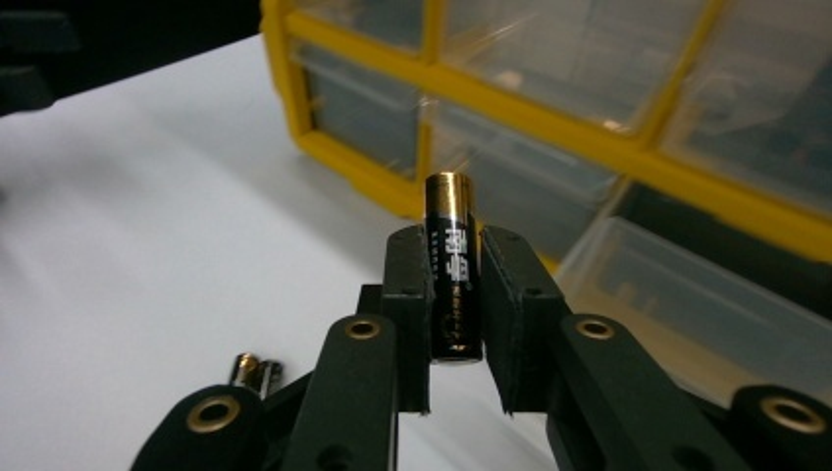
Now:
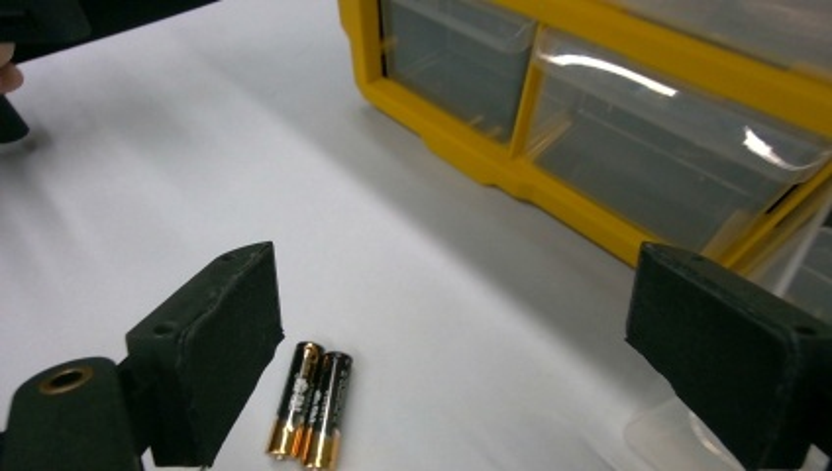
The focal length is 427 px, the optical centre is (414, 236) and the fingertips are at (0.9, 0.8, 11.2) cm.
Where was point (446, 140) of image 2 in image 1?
[367, 181]
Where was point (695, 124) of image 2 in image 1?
[534, 160]
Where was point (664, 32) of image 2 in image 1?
[504, 95]
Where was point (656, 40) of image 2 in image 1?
[499, 100]
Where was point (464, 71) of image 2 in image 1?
[376, 125]
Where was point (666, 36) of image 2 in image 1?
[505, 97]
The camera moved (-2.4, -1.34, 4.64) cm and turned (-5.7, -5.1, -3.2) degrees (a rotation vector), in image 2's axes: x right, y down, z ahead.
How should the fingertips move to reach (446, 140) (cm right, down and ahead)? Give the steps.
Same point in image 1: (367, 181)
Lens distortion: small
Corrected for the turn = (367, 181) rotated by (5.7, 5.1, 3.2) degrees = (409, 136)
Disparity in x = 409 - 446 = -37 px
Pixels from centre = 409 - 414 = -5 px
Depth = (focal length × move right - pixels from centre × move ahead) / disparity = (427 × (-2.4) - (-5) × 4.64) / (-37) = (-1024.8 - (-23.2)) / (-37) = -1001.6 / (-37) = 27.1 cm
Right of the camera = (x - centre x) × depth / focal length = (446 - 414) × 27.1 / 427 = 2.0 cm
Down from the camera = (y - centre y) × depth / focal length = (140 - 236) × 27.1 / 427 = -6.1 cm
From the fingertips = (right, down, depth) - fingertips = (2.0, -6.1, 27.1) - (0.9, 0.8, 11.2) = (1.1, -6.9, 15.9) cm
Between the fingers? no
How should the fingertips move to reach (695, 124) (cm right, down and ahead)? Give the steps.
Same point in image 1: (534, 160)
Lens distortion: small
Corrected for the turn = (534, 160) rotated by (5.7, 5.1, 3.2) degrees = (585, 121)
Disparity in x = 585 - 695 = -110 px
Pixels from centre = 585 - 414 = 171 px
Depth = (focal length × move right - pixels from centre × move ahead) / disparity = (427 × (-2.4) - 171 × 4.64) / (-110) = (-1024.8 - 793.44) / (-110) = -1818.24 / (-110) = 16.5 cm
Right of the camera ≈ 11.0 cm
Down from the camera ≈ -4.4 cm
From the fingertips = (right, down, depth) - fingertips = (11.0, -4.4, 16.5) - (0.9, 0.8, 11.2) = (10.1, -5.2, 5.3) cm
Between the fingers? no
